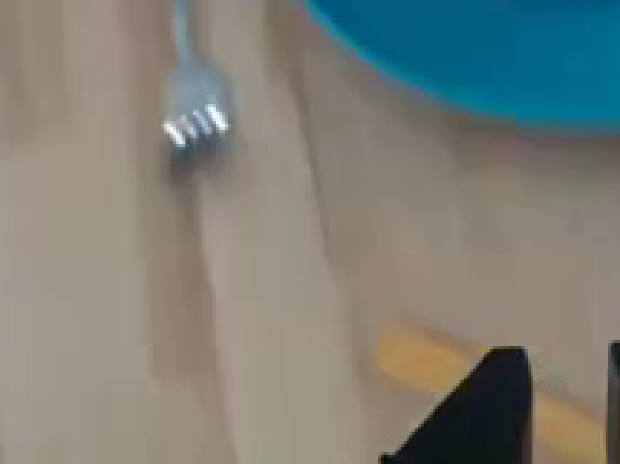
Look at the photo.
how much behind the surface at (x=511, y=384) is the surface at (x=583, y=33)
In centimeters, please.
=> Just about 19.5 centimeters.
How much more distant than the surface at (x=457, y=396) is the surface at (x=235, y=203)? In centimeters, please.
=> Approximately 24.6 centimeters.
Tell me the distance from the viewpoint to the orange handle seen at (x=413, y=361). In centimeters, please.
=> It's roughly 29.5 centimeters from the lens.
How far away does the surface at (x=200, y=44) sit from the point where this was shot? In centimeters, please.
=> The surface at (x=200, y=44) sits about 35.6 centimeters away.
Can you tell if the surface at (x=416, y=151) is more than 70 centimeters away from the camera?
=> nope
